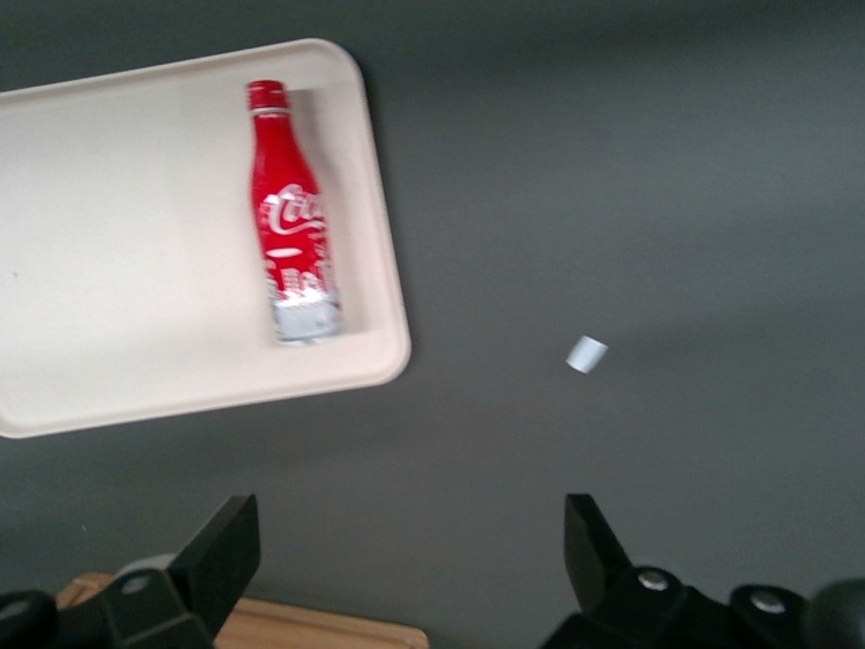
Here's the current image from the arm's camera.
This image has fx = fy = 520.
**Please estimate the real-world length of the bottle, taking its longest visible dimension. Use inches.**
approximately 7.4 inches

**In this image, is the bottle narrower than 1.5 inches?**
no

**I'd like the distance from the camera to the bottle. Use inches.**
approximately 14.4 inches

**Guess how far the tray located at (x=137, y=318) is from the lens. Use inches.**
approximately 16.9 inches

